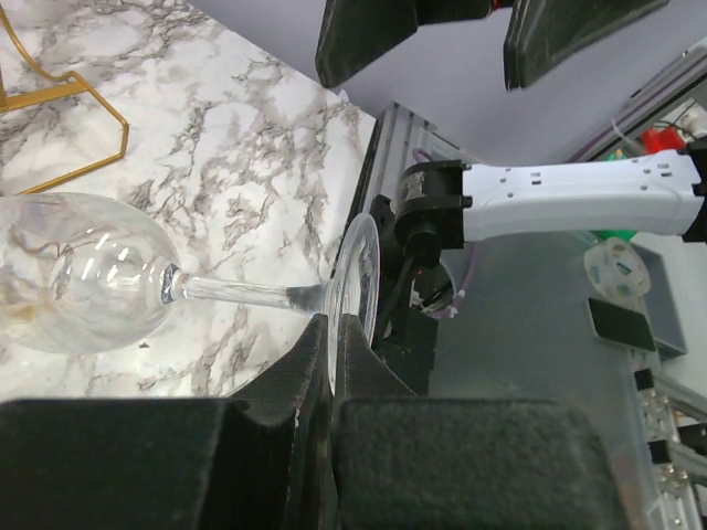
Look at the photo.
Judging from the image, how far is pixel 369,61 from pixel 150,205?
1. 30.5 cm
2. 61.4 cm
1

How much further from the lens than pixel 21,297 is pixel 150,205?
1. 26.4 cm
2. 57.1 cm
1

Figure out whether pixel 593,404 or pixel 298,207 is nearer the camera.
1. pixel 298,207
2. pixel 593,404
1

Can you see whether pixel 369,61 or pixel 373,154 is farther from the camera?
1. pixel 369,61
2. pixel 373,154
2

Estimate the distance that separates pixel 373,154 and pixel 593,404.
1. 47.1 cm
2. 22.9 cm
1

